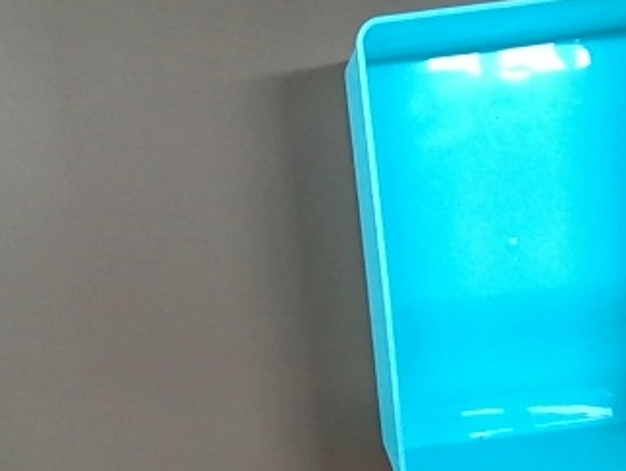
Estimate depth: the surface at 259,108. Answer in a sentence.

I'd say 0.561 meters.

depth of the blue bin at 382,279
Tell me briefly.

0.491 meters.

